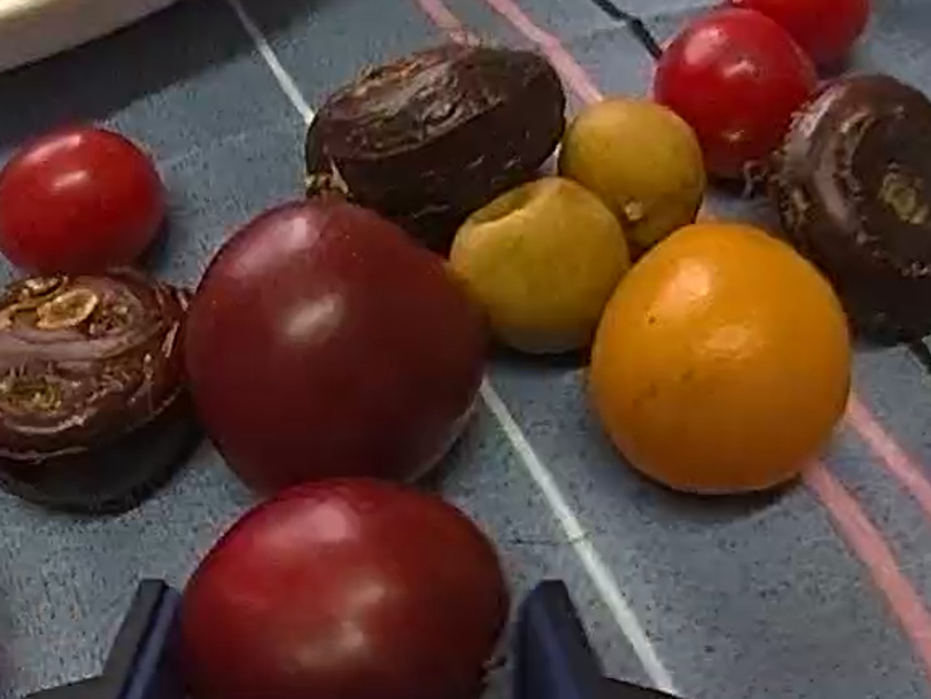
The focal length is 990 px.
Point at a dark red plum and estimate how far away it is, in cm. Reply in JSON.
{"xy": [343, 622], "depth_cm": 10.0}
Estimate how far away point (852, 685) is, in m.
0.118
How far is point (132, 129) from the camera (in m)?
0.193
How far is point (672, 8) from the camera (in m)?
0.198
